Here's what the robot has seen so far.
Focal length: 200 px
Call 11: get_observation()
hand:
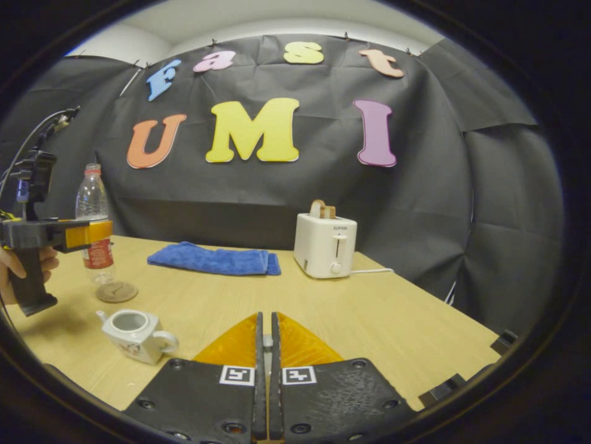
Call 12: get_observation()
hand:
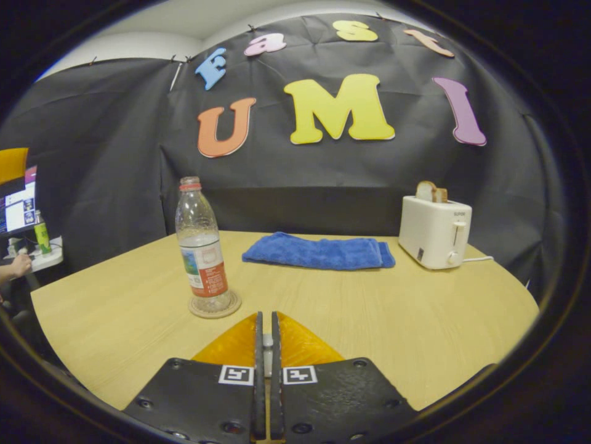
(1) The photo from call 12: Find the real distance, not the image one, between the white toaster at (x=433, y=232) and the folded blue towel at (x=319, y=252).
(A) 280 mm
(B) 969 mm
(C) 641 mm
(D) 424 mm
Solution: (A)
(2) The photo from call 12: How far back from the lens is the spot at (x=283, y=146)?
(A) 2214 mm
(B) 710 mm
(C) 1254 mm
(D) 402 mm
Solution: (B)
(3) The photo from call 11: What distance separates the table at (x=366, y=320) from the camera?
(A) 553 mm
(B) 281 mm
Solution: (B)
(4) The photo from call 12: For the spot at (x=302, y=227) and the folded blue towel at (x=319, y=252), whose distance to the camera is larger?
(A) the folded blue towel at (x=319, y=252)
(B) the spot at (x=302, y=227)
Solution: (B)
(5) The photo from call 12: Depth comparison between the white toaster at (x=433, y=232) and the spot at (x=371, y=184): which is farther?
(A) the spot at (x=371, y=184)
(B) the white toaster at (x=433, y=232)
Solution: (A)
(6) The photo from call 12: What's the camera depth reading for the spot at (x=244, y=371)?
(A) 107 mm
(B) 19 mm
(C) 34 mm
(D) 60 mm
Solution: (D)
